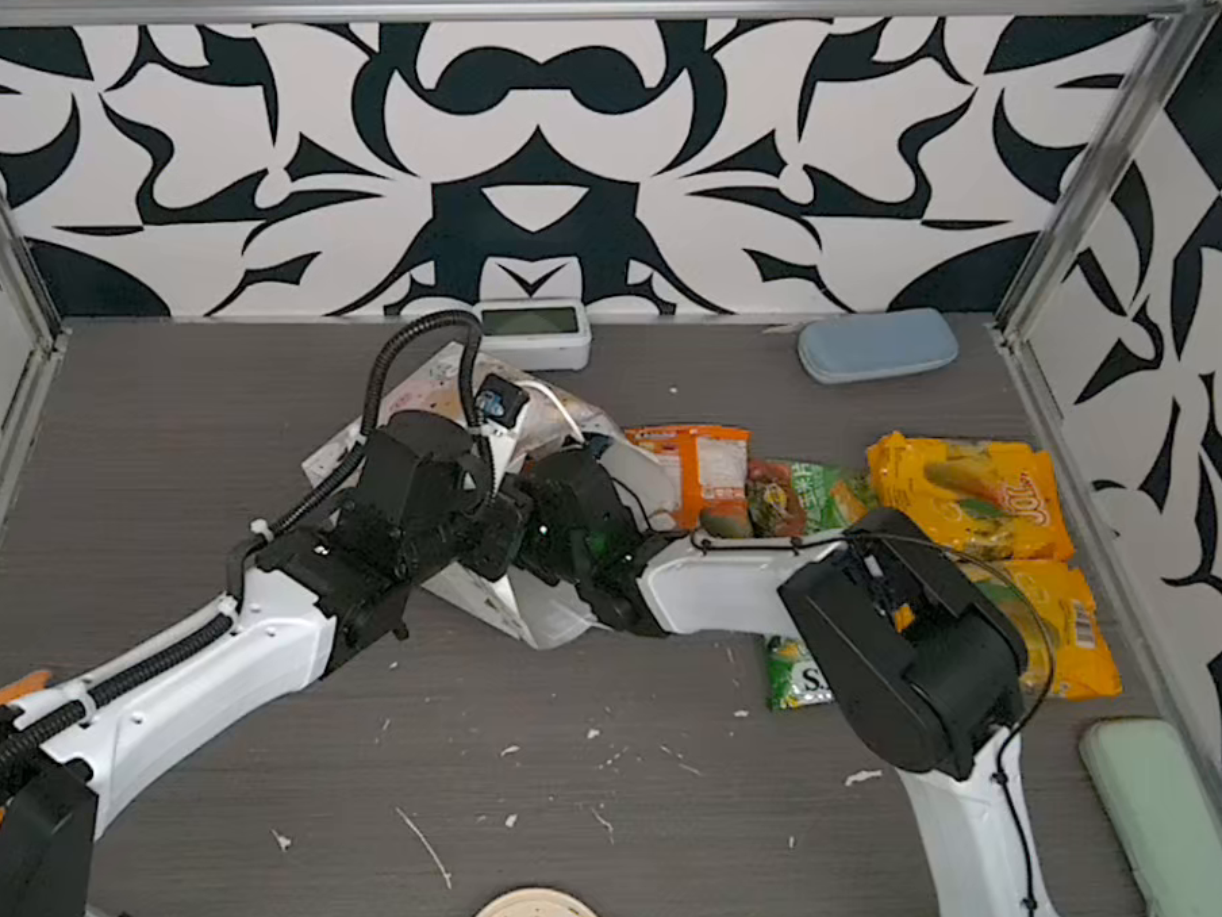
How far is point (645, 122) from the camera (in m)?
1.076
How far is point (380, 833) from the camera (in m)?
0.858
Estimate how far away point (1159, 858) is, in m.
0.808
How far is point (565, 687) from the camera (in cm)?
94.0
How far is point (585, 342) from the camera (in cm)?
116.4
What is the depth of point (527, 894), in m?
0.787
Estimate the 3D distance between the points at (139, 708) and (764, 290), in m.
0.958
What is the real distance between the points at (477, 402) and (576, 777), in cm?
37.9
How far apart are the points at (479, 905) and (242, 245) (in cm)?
76.3
